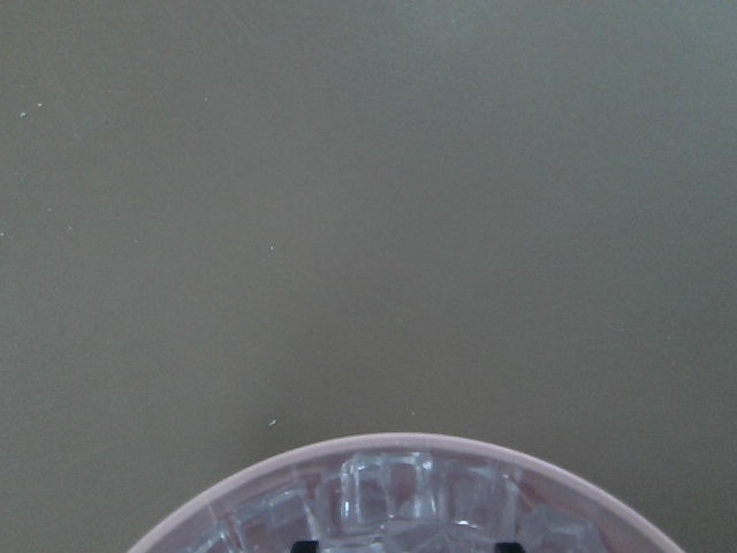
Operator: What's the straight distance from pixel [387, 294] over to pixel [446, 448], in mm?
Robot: The distance is about 104 millimeters.
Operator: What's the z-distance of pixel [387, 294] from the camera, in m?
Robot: The camera is 0.245 meters from pixel [387, 294].
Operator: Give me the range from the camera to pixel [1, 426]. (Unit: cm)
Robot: 23.7 centimeters.
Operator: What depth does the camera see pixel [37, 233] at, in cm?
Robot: That's 25.7 centimeters.
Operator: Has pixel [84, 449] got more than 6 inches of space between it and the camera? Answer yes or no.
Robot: Yes.
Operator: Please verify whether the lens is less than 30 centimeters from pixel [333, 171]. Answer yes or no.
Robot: Yes.
